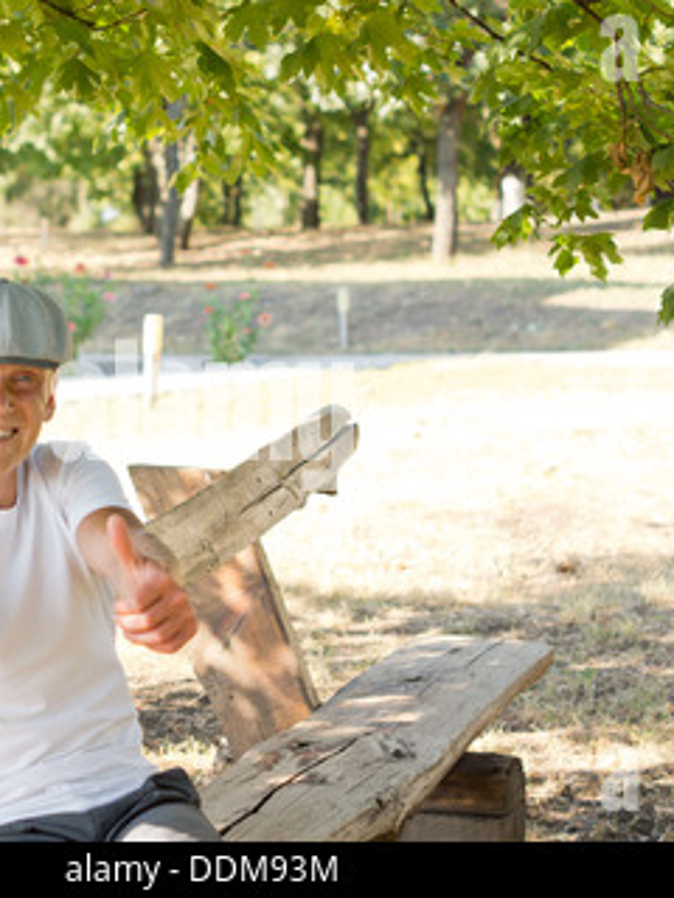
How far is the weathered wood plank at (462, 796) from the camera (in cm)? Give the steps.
Edges: (399, 829), (526, 829)
Physical size ≈ 32.9 cm
Size in pixels = 526 − 399 = 127 px
Focal length ≈ 1450 px
Depth = focal length × physical size ÷ size in pixels = 1450 × 32.9 ÷ 127 = 375.6 cm
